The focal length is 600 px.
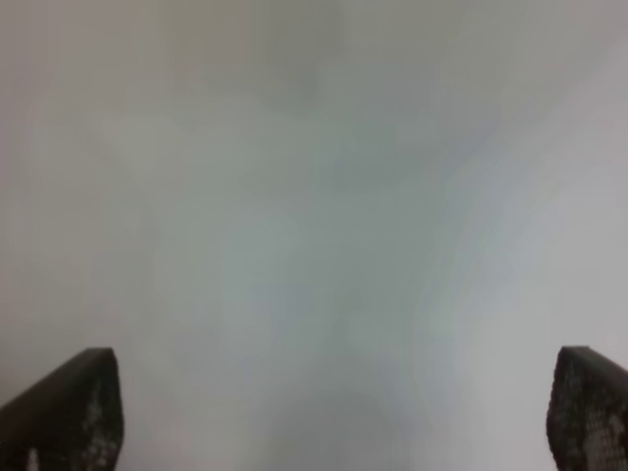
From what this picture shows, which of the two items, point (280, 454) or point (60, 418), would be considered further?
point (280, 454)

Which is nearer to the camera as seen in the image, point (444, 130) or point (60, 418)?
point (60, 418)

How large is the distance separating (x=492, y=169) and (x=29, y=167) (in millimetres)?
221

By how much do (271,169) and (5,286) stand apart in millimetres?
154

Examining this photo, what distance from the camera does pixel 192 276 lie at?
1.004 ft

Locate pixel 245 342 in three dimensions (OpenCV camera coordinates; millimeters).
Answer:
(-37, 57, 317)

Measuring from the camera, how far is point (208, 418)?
0.333m

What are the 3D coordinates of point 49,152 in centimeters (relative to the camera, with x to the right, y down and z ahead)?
(-12.8, -4.0, 29.0)

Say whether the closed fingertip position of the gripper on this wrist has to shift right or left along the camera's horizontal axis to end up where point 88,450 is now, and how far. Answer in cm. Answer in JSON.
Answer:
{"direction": "left", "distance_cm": 4.3}

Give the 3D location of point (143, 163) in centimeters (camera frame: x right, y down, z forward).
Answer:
(-8.2, -3.5, 28.7)

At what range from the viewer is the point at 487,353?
0.310m

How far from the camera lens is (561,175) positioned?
0.910 feet

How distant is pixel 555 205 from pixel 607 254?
37 millimetres

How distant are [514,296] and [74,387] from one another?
242 millimetres

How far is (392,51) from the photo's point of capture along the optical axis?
26.4 centimetres

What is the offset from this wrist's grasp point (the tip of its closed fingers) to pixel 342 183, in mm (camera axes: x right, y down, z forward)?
(10, -55, 166)

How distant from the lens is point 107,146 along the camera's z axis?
11.25 inches

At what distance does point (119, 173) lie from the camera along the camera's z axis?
0.949ft

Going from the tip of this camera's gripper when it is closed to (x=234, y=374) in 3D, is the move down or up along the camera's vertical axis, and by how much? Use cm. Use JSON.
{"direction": "down", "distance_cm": 4.5}

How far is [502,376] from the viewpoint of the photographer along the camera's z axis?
314 mm

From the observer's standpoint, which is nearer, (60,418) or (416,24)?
(60,418)

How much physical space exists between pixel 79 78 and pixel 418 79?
0.155 metres

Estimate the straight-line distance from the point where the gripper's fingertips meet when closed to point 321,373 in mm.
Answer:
205

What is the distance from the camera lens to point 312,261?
0.985 ft

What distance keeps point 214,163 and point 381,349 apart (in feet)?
0.420
